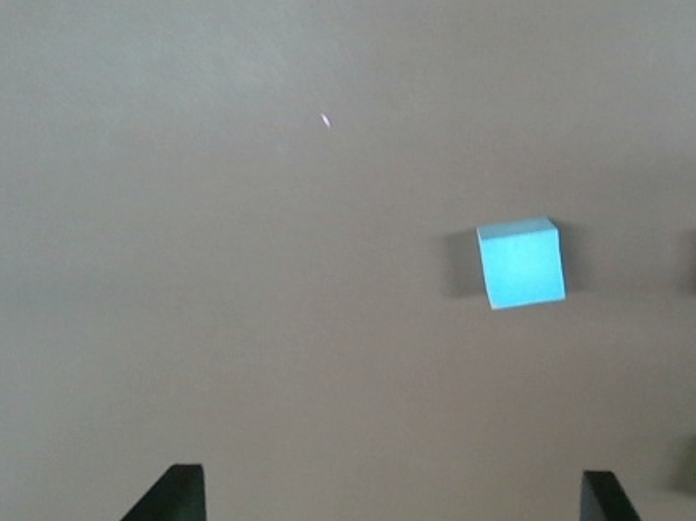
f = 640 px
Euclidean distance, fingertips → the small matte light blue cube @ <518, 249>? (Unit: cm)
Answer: approximately 36.4 cm
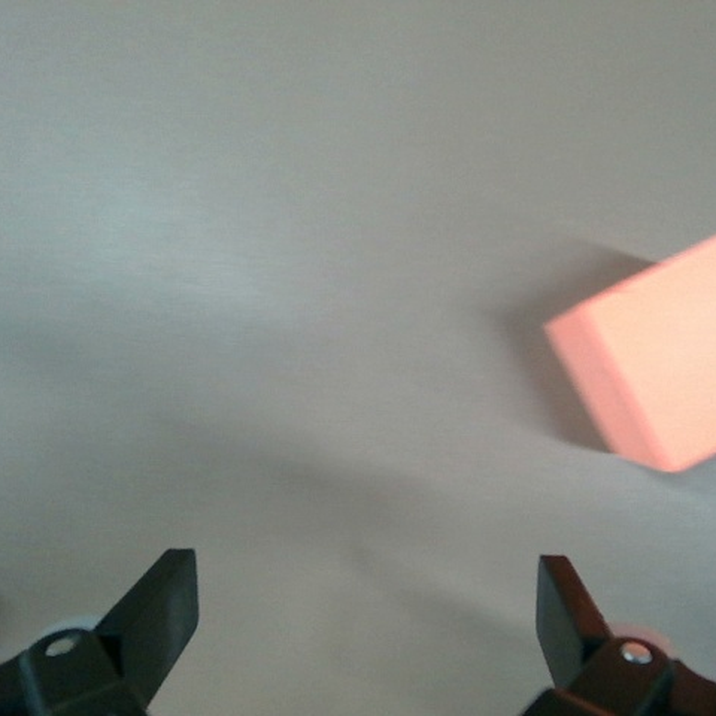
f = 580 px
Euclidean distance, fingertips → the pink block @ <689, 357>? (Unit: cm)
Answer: approximately 12.1 cm
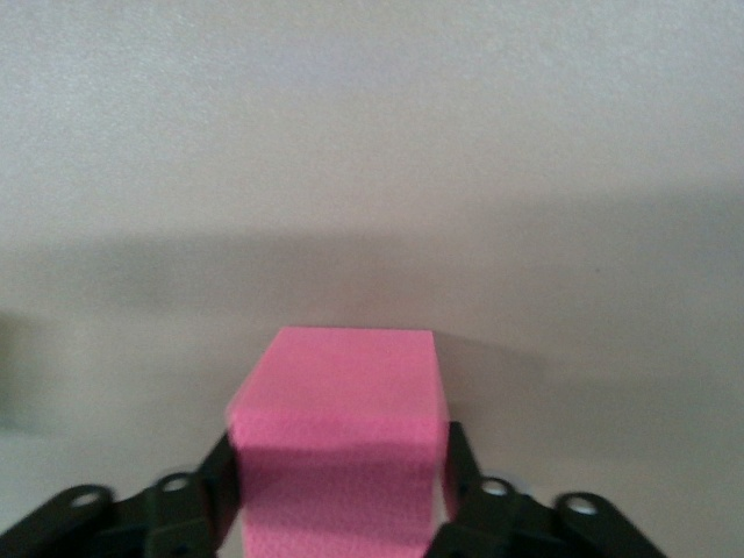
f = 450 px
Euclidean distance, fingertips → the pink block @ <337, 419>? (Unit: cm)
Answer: approximately 4.7 cm
